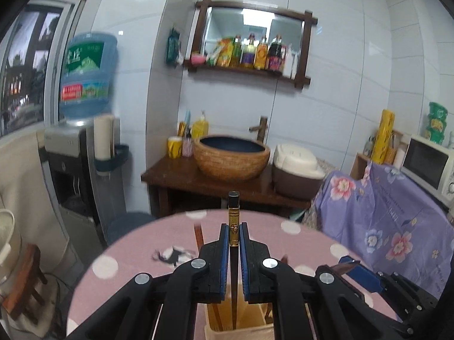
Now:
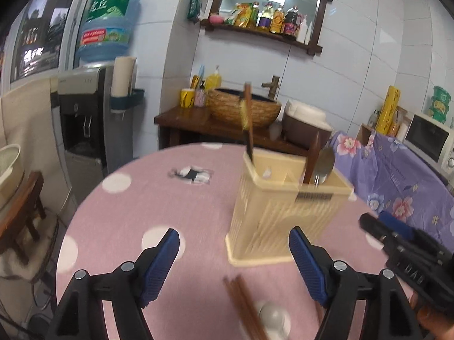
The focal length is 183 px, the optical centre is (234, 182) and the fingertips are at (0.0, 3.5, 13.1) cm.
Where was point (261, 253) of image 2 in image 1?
out of view
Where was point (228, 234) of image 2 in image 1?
[206, 326]
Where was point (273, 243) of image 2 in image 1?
[248, 338]
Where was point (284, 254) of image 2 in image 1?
out of view
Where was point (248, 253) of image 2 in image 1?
out of view
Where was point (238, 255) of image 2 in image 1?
out of view
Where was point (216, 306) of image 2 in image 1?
out of view
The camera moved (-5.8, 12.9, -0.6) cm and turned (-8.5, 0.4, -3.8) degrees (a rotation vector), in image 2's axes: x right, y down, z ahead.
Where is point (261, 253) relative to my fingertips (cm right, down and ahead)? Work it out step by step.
In image 1: out of view, so can't triangulate
Depth by eye: about 25.0 cm
Right of the camera: about 4.0 cm
Down from the camera: about 10.5 cm
Offset = (right, down, depth) - fingertips = (4.0, 10.5, 25.0) - (0.0, 3.5, 13.1) = (4.0, 7.0, 11.9) cm
Between the fingers? no
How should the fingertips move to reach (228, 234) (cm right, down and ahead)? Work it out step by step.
In image 1: (206, 326)
Lens distortion: too large to triangulate
Depth by eye: about 29.4 cm
Right of the camera: about -1.0 cm
Down from the camera: about 8.8 cm
Offset = (right, down, depth) - fingertips = (-1.0, 8.8, 29.4) - (0.0, 3.5, 13.1) = (-1.0, 5.3, 16.3) cm
Between the fingers? no
